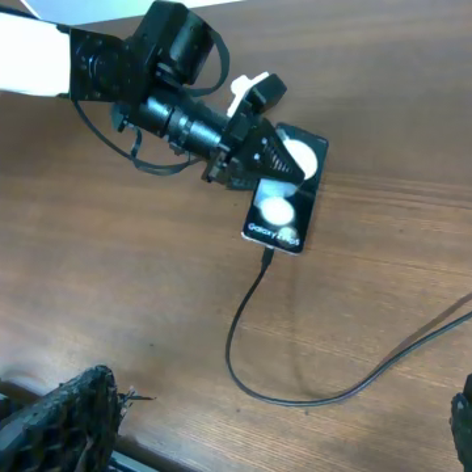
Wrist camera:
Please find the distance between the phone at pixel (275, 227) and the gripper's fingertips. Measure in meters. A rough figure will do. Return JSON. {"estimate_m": 0.40}
